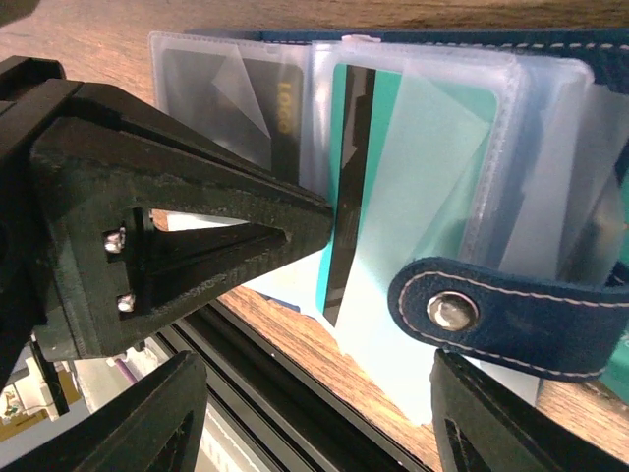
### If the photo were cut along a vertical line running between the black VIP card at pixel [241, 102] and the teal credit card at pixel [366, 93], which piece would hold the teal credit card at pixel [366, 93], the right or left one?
Right

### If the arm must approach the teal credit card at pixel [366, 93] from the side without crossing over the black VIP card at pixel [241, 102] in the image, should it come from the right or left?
Right

